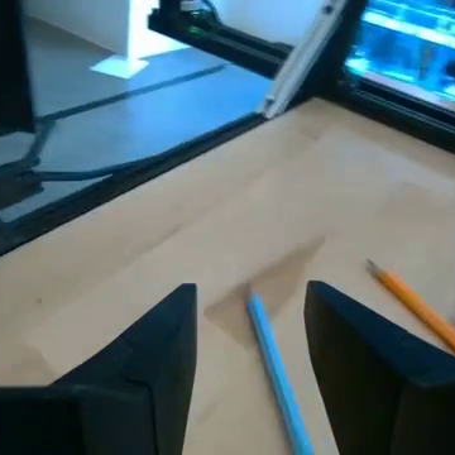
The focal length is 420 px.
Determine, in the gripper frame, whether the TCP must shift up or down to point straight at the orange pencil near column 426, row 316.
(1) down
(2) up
(1) down
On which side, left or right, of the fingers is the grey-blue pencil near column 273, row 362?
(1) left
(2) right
(2) right
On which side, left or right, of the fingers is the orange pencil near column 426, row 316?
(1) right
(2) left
(1) right
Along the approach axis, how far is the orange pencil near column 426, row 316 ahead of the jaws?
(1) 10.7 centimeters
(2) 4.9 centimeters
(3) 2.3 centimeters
(1) 10.7 centimeters
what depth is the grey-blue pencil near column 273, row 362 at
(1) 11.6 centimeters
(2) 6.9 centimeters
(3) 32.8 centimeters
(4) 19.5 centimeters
(4) 19.5 centimeters
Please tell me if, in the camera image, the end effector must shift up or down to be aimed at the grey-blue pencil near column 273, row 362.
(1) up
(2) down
(2) down
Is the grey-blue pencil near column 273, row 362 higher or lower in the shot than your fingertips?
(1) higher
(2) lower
(2) lower
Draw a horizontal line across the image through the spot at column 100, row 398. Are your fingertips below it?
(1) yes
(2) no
(2) no
